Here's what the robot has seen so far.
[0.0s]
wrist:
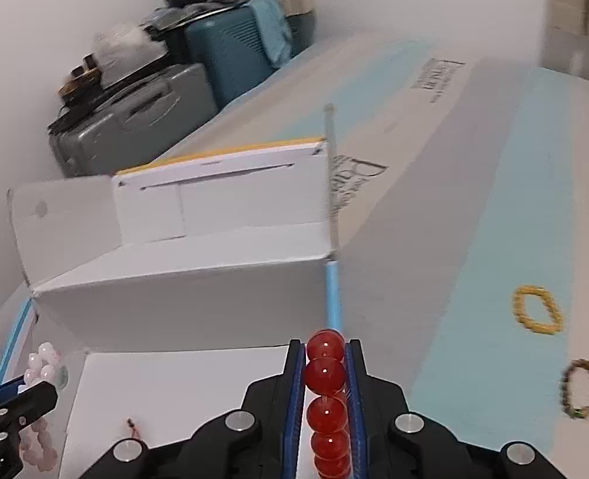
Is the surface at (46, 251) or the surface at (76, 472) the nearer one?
surface at (76, 472)
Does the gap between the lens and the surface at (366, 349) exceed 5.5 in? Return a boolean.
true
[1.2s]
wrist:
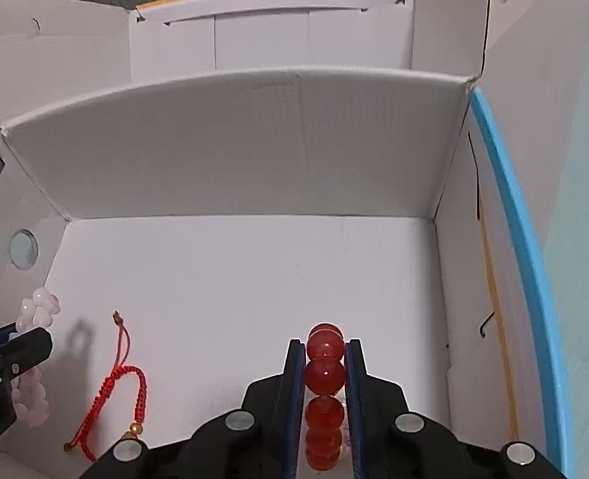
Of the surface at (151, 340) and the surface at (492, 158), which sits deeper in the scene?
surface at (151, 340)
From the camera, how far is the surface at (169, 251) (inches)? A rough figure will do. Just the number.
10
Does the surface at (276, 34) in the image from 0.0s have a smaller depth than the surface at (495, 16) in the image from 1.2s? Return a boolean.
false
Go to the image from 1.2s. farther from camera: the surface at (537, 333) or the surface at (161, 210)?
surface at (161, 210)
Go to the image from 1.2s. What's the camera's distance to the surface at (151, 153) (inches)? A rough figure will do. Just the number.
9
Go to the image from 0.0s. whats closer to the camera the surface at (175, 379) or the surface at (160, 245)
surface at (175, 379)
